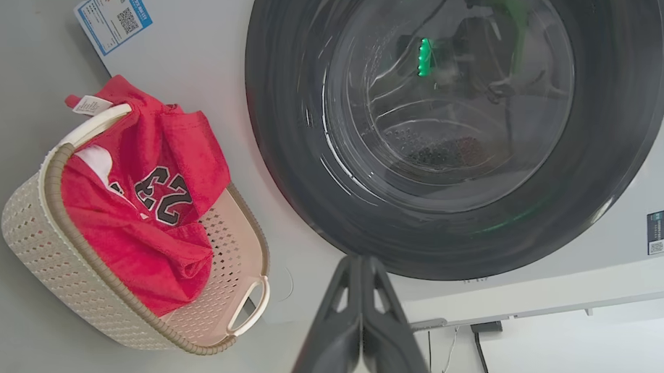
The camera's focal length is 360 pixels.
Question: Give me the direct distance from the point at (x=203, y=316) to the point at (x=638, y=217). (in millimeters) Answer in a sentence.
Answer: A straight line from the point at (x=203, y=316) to the point at (x=638, y=217) would be 612 mm long.

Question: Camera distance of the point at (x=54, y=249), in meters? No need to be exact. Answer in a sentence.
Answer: The z-distance from the camera to the point at (x=54, y=249) is 0.34 m.

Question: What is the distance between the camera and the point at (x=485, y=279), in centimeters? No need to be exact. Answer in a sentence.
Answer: The camera sees the point at (x=485, y=279) at a depth of 49 cm.

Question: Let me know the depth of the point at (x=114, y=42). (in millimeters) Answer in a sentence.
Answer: In this image, the depth of the point at (x=114, y=42) is roughly 537 mm.

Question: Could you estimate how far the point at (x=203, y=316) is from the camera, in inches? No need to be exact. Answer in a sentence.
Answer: In camera coordinates, the point at (x=203, y=316) has a depth of 20 in.

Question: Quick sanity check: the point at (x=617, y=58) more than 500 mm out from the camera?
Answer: no

